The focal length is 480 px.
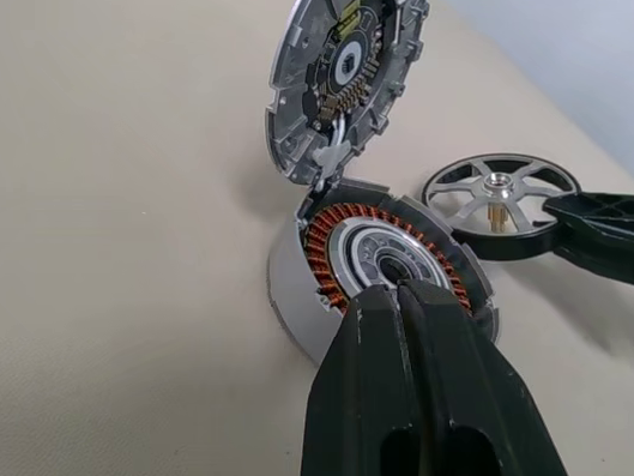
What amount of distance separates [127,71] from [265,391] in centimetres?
15.6

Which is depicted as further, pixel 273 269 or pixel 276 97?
pixel 273 269

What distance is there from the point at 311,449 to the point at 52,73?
0.621 feet

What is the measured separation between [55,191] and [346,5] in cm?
10.9

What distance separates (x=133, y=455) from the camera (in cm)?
11.9

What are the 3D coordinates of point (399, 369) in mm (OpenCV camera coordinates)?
(12, 19, 67)

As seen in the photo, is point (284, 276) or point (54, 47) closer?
point (284, 276)

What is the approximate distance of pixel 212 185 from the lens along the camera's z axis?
0.642 feet

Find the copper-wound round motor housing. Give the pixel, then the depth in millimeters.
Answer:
(378, 269), 179 millimeters

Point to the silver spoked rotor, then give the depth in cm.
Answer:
[501,193], 24.1 cm

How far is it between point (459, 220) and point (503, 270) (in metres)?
0.051

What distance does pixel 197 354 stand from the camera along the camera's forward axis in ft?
0.475

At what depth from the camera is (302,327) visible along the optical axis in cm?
16.2

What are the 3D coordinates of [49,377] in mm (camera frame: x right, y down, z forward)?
(-68, 36, 121)

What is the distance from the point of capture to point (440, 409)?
0.201 feet

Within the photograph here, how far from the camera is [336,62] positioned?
158 millimetres

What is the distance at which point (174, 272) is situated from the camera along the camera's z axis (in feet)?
0.520

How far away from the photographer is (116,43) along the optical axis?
0.223 meters

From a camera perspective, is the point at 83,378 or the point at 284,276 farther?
the point at 284,276
